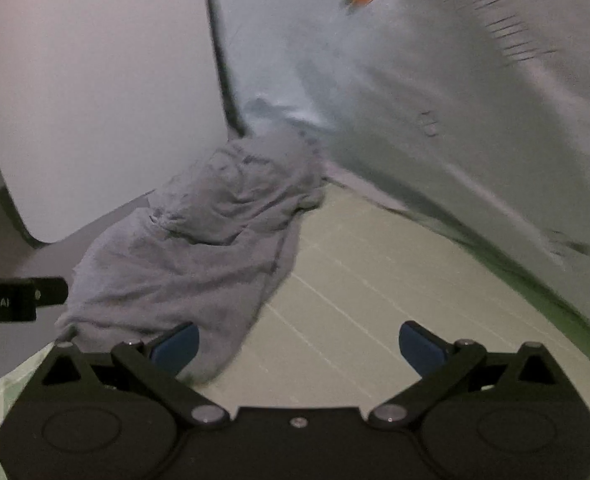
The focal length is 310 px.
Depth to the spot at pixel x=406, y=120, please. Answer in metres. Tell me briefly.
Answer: About 0.338 meters.
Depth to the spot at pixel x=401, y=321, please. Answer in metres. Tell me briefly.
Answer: About 0.293 meters.
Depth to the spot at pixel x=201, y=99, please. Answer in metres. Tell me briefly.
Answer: About 0.477 meters.
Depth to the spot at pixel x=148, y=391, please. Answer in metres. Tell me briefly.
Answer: About 0.062 meters.
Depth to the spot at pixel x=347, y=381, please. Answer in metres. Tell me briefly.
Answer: About 0.248 meters.
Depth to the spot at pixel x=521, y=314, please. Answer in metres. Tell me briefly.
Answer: About 0.290 meters.
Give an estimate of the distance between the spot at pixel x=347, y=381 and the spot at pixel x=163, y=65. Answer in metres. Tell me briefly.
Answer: roughly 0.500 meters
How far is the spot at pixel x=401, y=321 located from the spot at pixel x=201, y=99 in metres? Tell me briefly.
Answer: Just about 0.454 meters.
